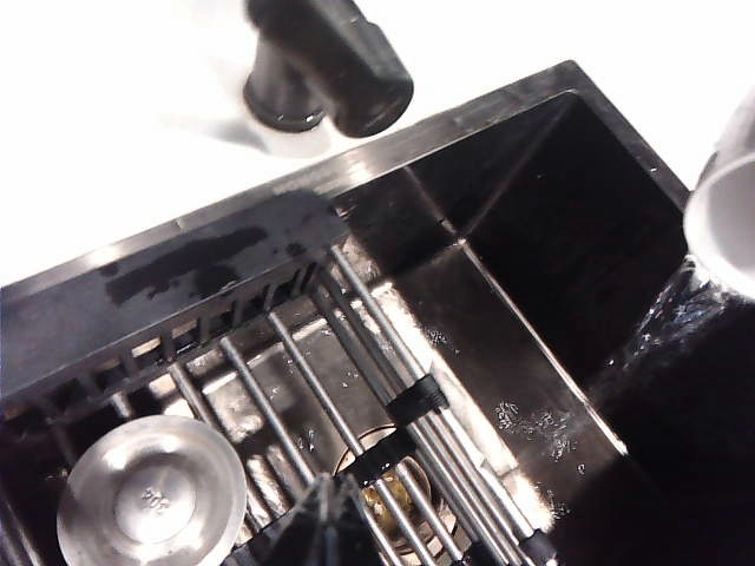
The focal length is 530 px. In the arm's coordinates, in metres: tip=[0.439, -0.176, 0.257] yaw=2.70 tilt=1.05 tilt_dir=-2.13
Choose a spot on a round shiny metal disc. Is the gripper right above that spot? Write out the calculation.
Round shiny metal disc: pixel (156, 494)
Where the gripper would land: (284, 556)
Error right in the picture ≈ -0.061 m
Error up in the picture ≈ 0.028 m
Picture right, in the arm's axes = (cos(yaw), sin(yaw)) = (cos(2.70), sin(2.70)) = (-0.904, 0.427)
Picture up, in the arm's axes = (-sin(yaw), cos(yaw)) = (-0.427, -0.904)
Move = error right × picture right + error up × picture up = -0.061 × (-0.904, 0.427) + 0.028 × (-0.427, -0.904) = (0.043, -0.051) m
Target = tip + move = (0.439, -0.176) + (0.043, -0.051) = (0.482, -0.227) m
Distance to move = √(0.043² + (-0.051)²) = 0.067 m
Lined up (within 0.02 m)? 0.067 ≥ 0.02, so no
